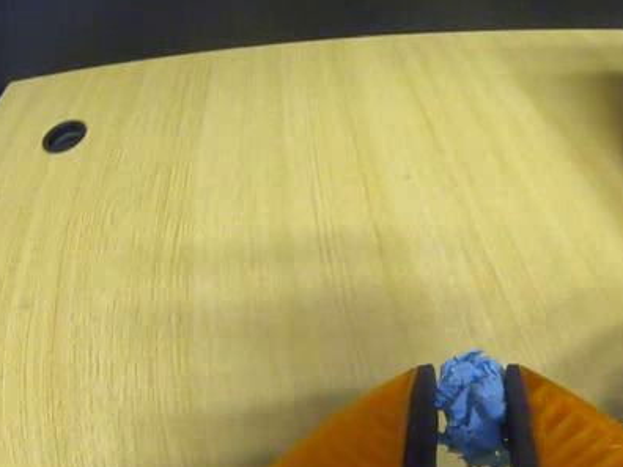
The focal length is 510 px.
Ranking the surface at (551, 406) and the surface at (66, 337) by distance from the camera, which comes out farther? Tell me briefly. Looks like the surface at (66, 337).
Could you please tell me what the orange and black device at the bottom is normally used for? It is normally used for grasping and holding objects.
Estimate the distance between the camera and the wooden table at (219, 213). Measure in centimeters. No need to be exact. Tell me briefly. 35 cm from the camera.
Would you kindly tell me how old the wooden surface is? Sorry, I can't tell from the photo.
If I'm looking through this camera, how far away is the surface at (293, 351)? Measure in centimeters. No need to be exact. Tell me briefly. I'd estimate 30 cm.
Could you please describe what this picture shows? An orange and black gripper holds a crumpled blue object over a light wooden table that has a round black fitting near its far left corner.
